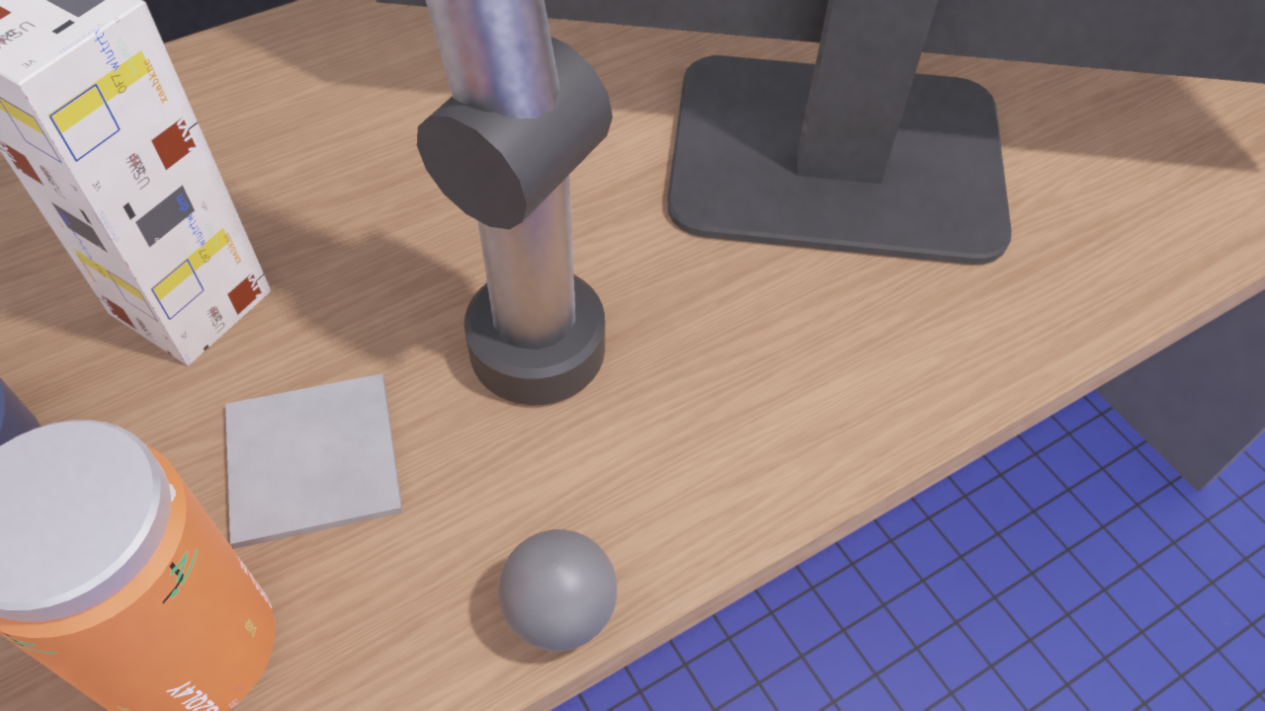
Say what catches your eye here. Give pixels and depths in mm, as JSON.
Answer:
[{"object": "box", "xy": [124, 169], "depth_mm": 487}, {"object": "monitor", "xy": [861, 103], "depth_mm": 619}]

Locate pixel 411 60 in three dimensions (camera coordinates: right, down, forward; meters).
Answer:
(-0.161, -0.214, 0.747)

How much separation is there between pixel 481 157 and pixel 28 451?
0.207 metres

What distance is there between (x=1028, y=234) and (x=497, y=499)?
38.0 cm

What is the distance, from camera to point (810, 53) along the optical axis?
760 millimetres

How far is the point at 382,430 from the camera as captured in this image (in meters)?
0.563

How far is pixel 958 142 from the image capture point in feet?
2.279

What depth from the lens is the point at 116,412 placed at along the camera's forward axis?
0.573m

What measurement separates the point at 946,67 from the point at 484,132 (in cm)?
45.9

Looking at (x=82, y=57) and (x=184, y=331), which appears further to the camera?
(x=184, y=331)

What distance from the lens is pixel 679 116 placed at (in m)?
0.706

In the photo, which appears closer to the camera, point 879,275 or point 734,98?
point 879,275

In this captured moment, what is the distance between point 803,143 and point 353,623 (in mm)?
391

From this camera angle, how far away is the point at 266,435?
22.02 inches

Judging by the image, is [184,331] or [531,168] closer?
[531,168]

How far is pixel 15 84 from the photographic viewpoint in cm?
42.4

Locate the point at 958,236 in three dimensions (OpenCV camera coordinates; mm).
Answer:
(205, -75, 647)

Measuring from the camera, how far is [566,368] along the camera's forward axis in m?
0.557
